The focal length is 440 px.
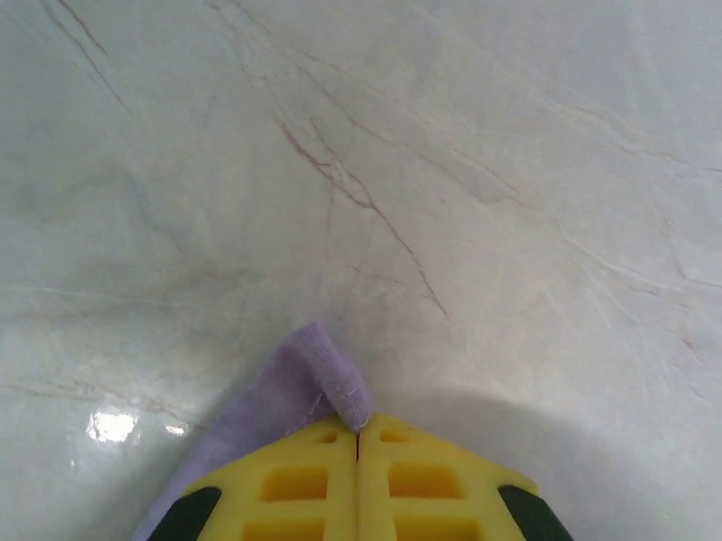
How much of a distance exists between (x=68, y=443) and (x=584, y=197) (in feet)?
0.39

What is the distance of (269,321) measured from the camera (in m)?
0.09

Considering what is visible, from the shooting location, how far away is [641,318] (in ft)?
0.33

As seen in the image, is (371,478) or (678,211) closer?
(371,478)

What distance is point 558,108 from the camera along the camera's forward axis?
85 mm

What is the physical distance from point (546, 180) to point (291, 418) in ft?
0.24

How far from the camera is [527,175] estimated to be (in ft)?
0.29

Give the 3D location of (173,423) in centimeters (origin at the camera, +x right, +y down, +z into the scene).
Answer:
(-3.9, 3.3, 9.5)

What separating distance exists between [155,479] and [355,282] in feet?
0.21

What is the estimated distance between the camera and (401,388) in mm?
99

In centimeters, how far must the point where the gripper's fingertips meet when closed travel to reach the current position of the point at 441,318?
3.1

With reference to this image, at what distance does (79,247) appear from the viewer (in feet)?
0.27

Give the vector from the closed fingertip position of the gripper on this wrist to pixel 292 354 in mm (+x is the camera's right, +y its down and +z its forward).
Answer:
(-14, -18, 0)

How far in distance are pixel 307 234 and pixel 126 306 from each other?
0.04 m

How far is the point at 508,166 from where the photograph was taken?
8.7cm

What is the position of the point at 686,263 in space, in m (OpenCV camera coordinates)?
(0.074, -0.002, 0.098)

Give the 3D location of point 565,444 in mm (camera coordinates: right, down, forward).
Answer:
(52, 43, 109)

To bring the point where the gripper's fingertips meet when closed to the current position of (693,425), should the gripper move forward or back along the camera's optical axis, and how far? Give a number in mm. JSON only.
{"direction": "forward", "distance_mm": 19}

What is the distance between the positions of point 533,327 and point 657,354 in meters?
0.03

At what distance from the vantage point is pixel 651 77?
85 mm

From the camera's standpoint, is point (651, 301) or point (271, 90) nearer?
point (271, 90)

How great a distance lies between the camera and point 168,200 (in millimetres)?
82

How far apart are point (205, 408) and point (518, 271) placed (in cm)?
7.3

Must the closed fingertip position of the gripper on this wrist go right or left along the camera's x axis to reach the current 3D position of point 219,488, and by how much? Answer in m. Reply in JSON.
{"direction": "left", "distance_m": 0.020}
